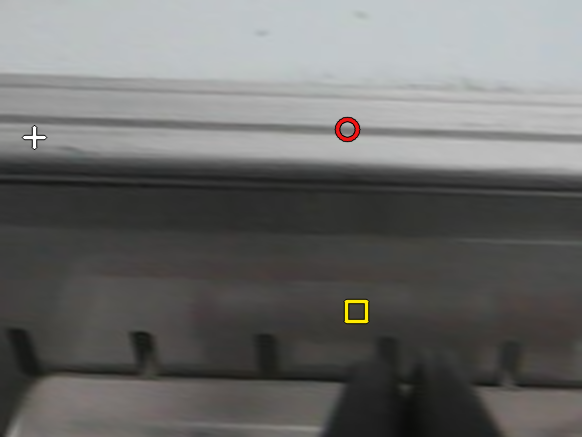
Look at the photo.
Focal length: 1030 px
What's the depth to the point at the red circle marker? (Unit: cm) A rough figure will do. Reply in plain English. The range from the camera to the point at the red circle marker is 23 cm.
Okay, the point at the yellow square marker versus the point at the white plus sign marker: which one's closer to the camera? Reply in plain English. In the comparison between the point at the yellow square marker and the point at the white plus sign marker, the closer to the camera is the point at the white plus sign marker.
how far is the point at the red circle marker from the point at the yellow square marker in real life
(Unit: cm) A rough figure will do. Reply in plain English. As the crow flies, the point at the yellow square marker to the point at the red circle marker is 12 cm.
